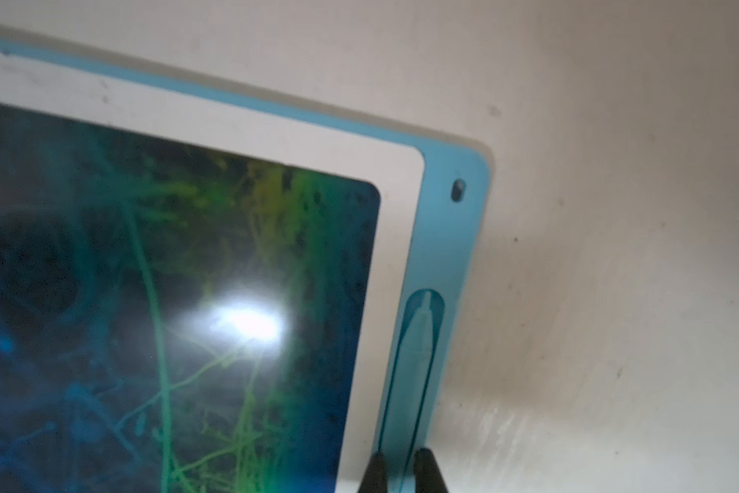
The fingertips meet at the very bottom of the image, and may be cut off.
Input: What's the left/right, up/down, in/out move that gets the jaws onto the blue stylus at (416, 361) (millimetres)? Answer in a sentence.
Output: The displacement from the fingertips to the blue stylus at (416, 361) in the end-effector frame is 6 mm right, 26 mm up and 15 mm forward.
